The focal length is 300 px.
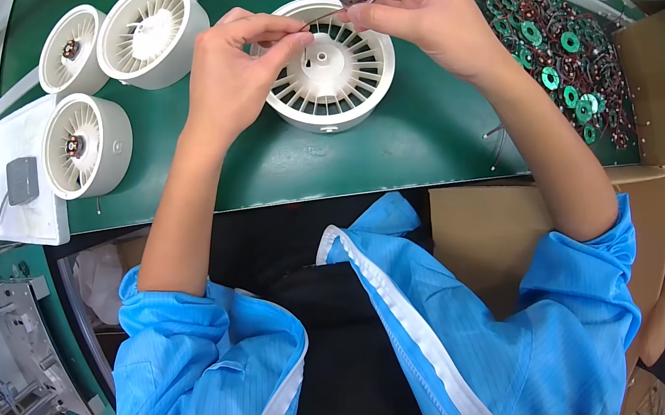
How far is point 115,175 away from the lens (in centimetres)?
30.8

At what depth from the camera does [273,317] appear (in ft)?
1.113

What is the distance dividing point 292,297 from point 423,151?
0.244 metres

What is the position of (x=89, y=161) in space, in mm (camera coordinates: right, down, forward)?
(-314, -64, 287)

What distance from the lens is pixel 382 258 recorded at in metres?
0.327

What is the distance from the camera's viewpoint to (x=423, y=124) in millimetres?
335

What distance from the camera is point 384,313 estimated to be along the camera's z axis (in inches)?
9.18

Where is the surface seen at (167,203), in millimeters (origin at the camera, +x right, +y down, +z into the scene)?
(-158, -5, 253)

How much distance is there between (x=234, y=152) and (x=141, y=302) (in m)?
0.207

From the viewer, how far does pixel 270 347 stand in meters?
0.280

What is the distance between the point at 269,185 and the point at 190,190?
11.0cm

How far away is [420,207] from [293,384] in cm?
35.7

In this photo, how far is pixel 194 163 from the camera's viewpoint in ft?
0.762

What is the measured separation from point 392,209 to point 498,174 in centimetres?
18.0

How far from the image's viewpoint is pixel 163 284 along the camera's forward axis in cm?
28.2

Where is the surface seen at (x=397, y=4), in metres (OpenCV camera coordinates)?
(0.060, -0.169, 0.202)

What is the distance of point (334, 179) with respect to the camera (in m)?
0.336
